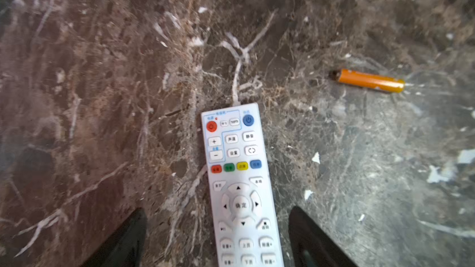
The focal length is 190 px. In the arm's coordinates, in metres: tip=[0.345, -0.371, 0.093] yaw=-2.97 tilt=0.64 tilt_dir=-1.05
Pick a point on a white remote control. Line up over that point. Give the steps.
White remote control: pixel (250, 261)
Where the gripper would land: (232, 186)
Offset right in the image ≈ 0.014 m
Offset up in the image ≈ -0.049 m
Image right, in the arm's axes = (cos(yaw), sin(yaw)) = (cos(-2.97), sin(-2.97)) = (-0.985, -0.171)
Image up, in the arm's axes = (-sin(yaw), cos(yaw)) = (0.171, -0.985)
Move = offset right × image right + offset up × image up = 0.014 × (-0.985, -0.171) + (-0.049) × (0.171, -0.985) = (-0.022, 0.046) m
Goal = tip + move = (0.345, -0.371) + (-0.022, 0.046) = (0.323, -0.325) m
Length of the move = √((-0.022)² + 0.046²) = 0.051 m
Lined up before the move (within 0.02 m)? 0.051 ≥ 0.02, so no
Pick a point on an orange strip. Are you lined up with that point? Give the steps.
Orange strip: pixel (376, 82)
Where the gripper would land: (232, 186)
Offset right in the image ≈ 0.110 m
Offset up in the image ≈ 0.074 m
Image right, in the arm's axes = (cos(yaw), sin(yaw)) = (cos(-2.97), sin(-2.97)) = (-0.985, -0.171)
Image up, in the arm's axes = (-sin(yaw), cos(yaw)) = (0.171, -0.985)
Move = offset right × image right + offset up × image up = 0.110 × (-0.985, -0.171) + 0.074 × (0.171, -0.985) = (-0.096, -0.092) m
Goal = tip + move = (0.345, -0.371) + (-0.096, -0.092) = (0.249, -0.463) m
Length of the move = √((-0.096)² + (-0.092)²) = 0.133 m
Lined up (within 0.02 m)? 0.133 ≥ 0.02, so no
